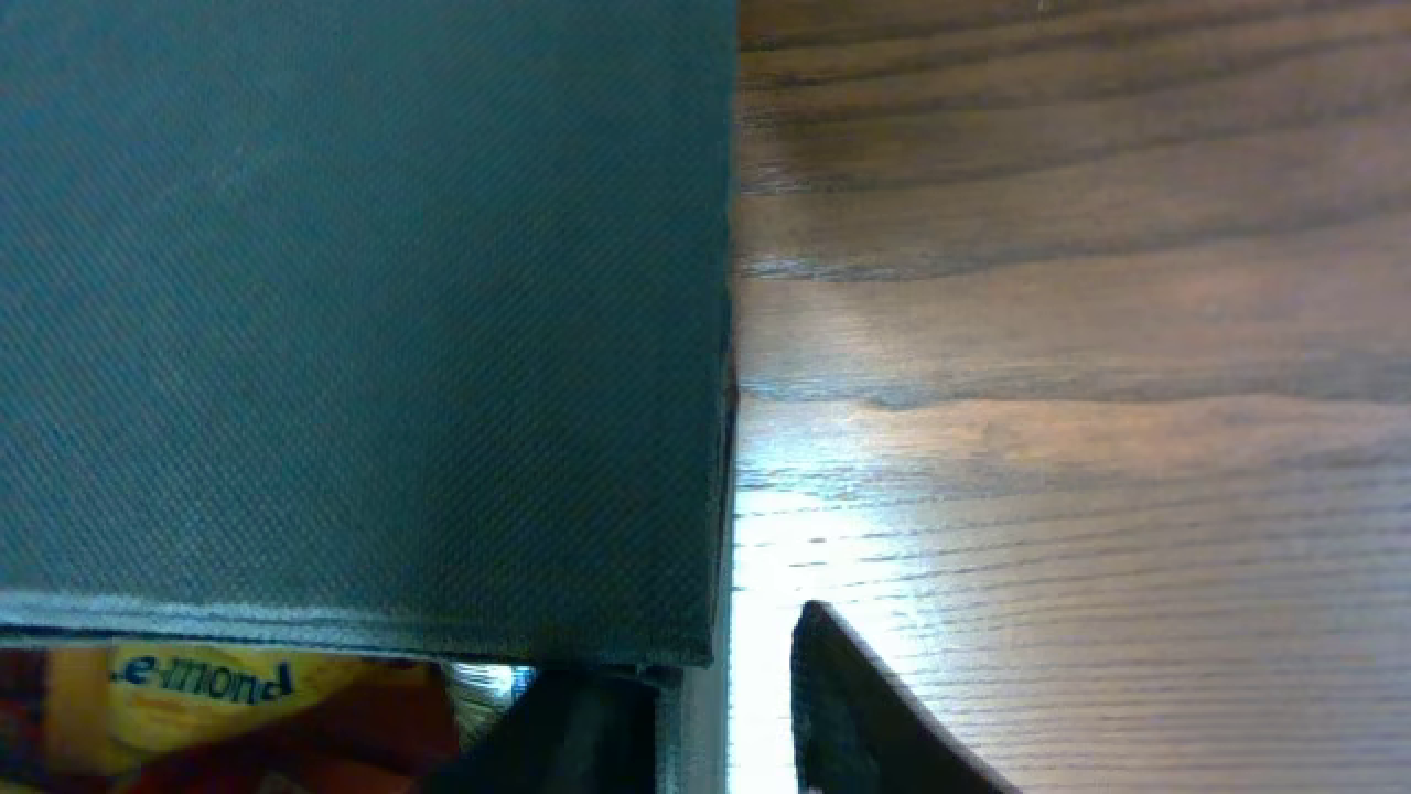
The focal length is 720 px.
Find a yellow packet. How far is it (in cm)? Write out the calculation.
Pixel: (144, 702)
Edge pixels: (48, 716), (340, 689)
Span in pixels = √((340 − 48)² + (716 − 689)²) = 293 px
True span ≈ 5.2 cm
Depth = focal length × true span / span in pixels = 720 × 5.2 / 293 = 12.8 cm
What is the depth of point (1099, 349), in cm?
13.7
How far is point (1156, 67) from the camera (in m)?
0.120
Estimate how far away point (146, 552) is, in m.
0.077
